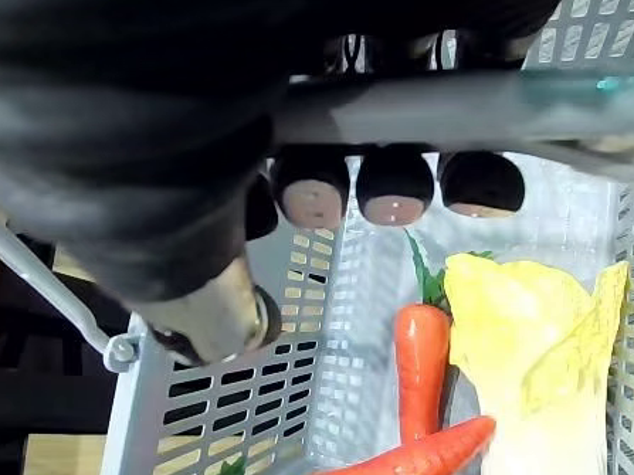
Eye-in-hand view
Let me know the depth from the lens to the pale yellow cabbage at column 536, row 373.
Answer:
Estimated at 9.8 inches.
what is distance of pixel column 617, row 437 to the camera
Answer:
Depth: 8.4 inches.
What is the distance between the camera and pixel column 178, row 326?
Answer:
Somewhere near 3.3 inches.
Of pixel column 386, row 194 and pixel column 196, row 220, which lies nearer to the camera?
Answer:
Pixel column 196, row 220 is closer.
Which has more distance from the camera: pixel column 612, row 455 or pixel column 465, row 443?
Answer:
It's pixel column 465, row 443.
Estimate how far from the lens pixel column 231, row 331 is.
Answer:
Roughly 3.6 inches from the viewpoint.
